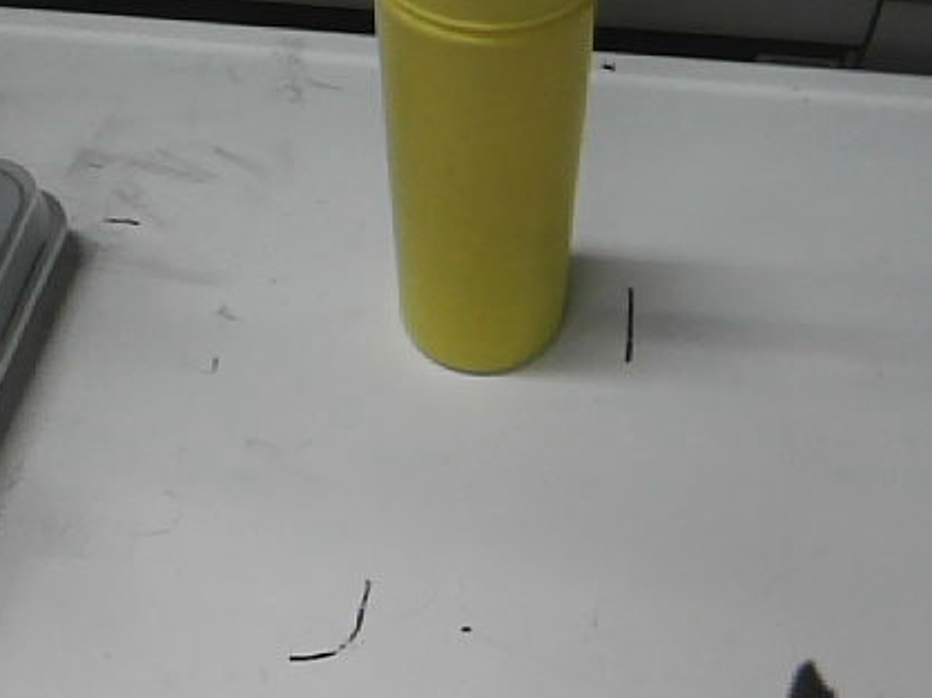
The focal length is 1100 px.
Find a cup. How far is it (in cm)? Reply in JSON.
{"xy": [487, 63], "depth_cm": 28.6}
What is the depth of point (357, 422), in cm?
39.7
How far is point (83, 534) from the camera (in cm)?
36.9
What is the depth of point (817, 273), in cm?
44.6
